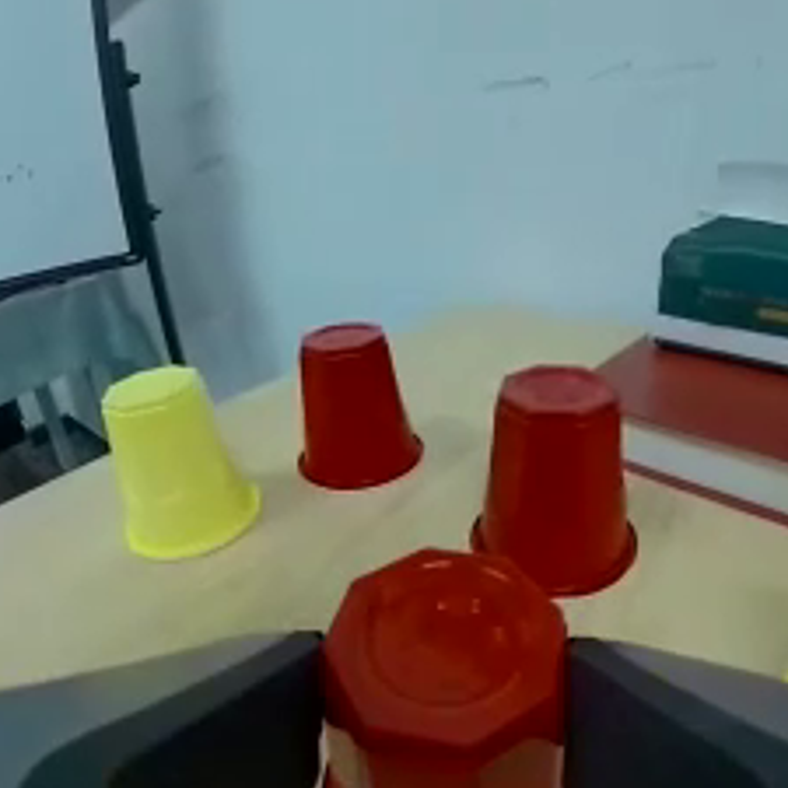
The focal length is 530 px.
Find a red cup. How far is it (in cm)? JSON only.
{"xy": [558, 523], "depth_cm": 19.2}
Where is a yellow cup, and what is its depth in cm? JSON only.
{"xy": [183, 492], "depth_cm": 22.6}
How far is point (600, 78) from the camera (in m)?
0.45
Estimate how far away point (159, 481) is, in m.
0.22
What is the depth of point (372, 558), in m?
0.23
